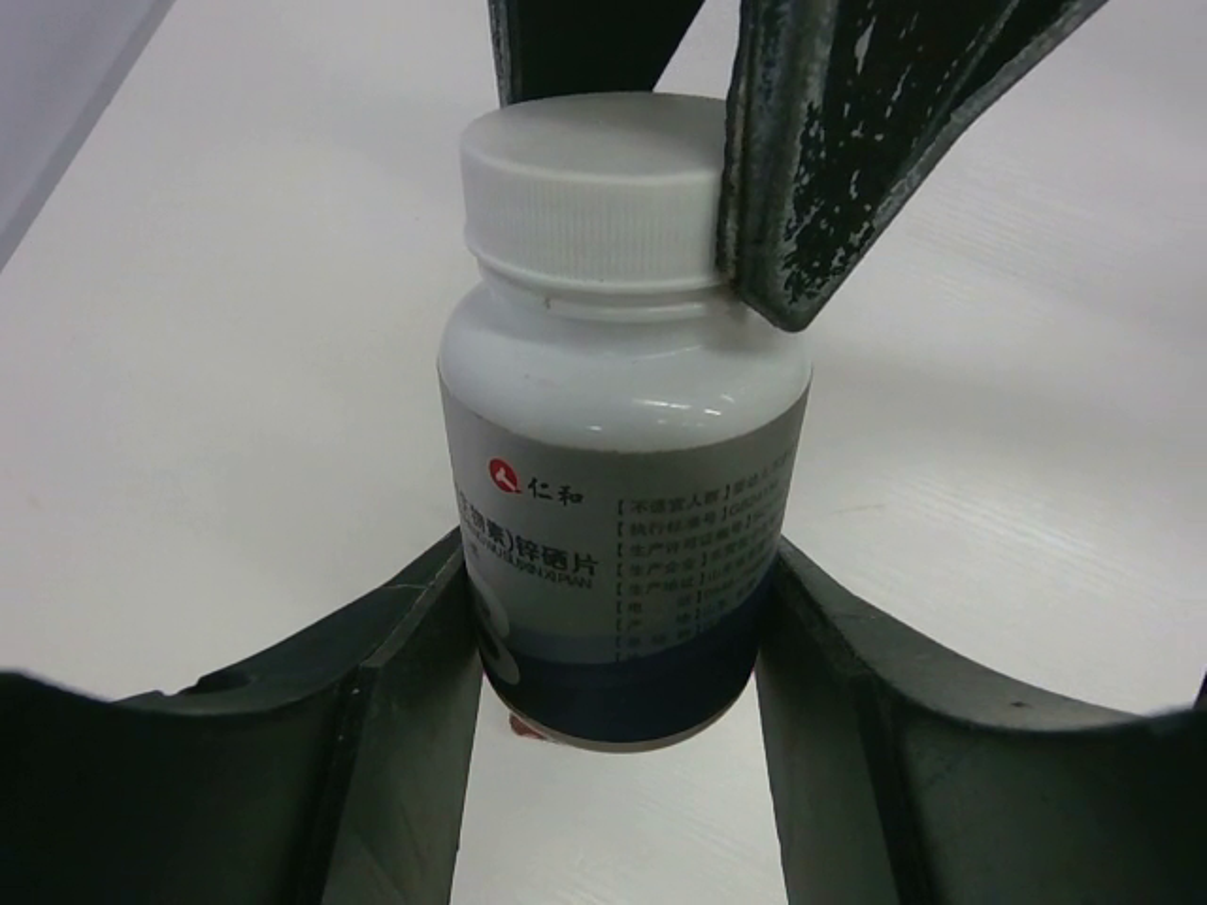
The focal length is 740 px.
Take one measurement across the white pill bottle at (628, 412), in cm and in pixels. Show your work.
True size ≈ 9.2 cm
Opposite edges: (598, 95), (660, 744)
Apparent size = √((660 - 598)² + (744 - 95)²) = 652 px
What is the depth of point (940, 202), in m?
0.401
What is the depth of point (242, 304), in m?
0.434
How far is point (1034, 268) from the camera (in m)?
0.388
